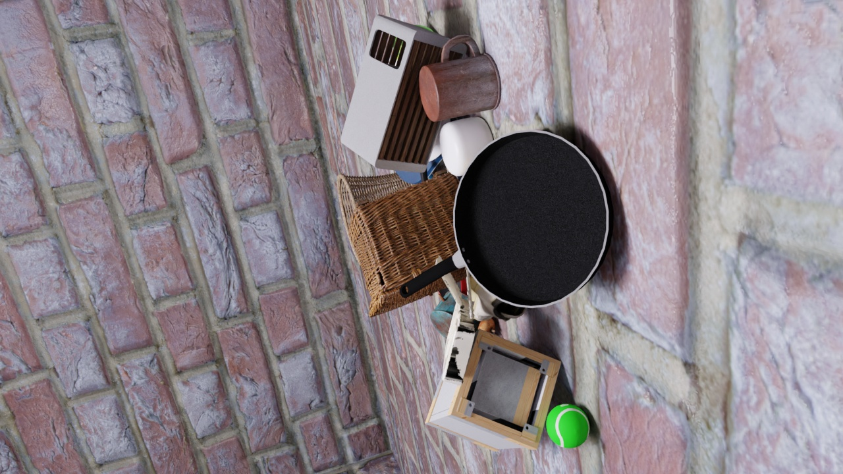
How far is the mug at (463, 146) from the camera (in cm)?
104.3
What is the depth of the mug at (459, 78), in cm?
94.5
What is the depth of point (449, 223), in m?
1.249
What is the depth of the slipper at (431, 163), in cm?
125.5
